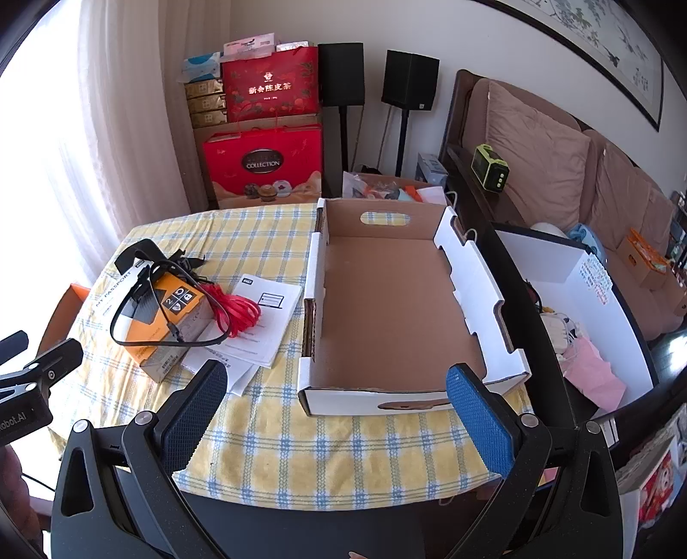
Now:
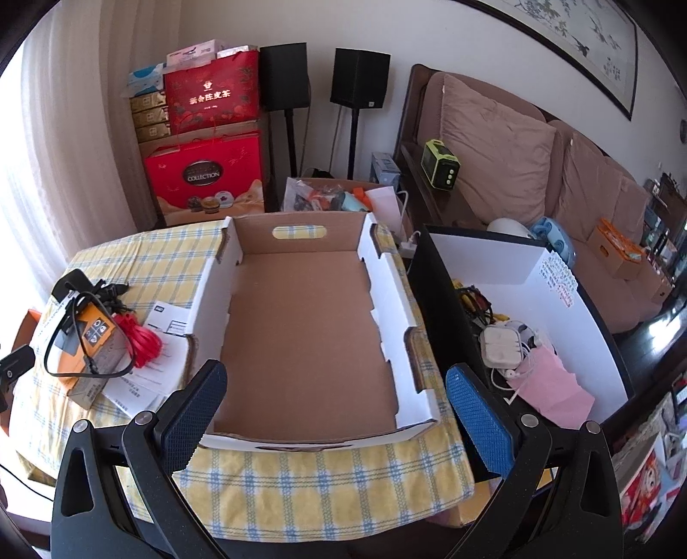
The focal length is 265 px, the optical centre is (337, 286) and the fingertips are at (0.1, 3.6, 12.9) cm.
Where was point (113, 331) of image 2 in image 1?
[201, 300]
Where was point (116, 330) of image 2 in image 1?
[204, 299]
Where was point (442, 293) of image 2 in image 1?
[508, 281]
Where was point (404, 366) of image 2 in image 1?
[493, 334]
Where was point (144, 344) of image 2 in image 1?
[241, 312]
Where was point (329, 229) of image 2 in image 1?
[412, 218]
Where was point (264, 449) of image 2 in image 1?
[381, 408]
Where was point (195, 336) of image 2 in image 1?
[314, 302]
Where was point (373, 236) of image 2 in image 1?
[453, 226]
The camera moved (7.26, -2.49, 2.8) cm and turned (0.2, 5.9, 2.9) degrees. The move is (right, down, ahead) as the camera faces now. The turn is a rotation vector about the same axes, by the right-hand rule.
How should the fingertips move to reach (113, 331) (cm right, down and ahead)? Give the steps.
Match in image 1: (201, 300)
Lens distortion: too large to triangulate
Estimated depth ≈ 19.8 cm
Right of the camera ≈ -23.2 cm
Down from the camera ≈ 4.7 cm
Offset = (right, down, depth) - fingertips = (-23.2, 4.7, 19.8) - (0.1, 3.6, 12.9) = (-23.3, 1.1, 6.9) cm
Would closing now pinch that exact spot? no
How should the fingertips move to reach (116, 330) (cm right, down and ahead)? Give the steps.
Match in image 1: (204, 299)
Lens distortion: too large to triangulate
Estimated depth ≈ 20.1 cm
Right of the camera ≈ -23.0 cm
Down from the camera ≈ 4.6 cm
Offset = (right, down, depth) - fingertips = (-23.0, 4.6, 20.1) - (0.1, 3.6, 12.9) = (-23.1, 1.0, 7.2) cm
Would closing now pinch that exact spot? no
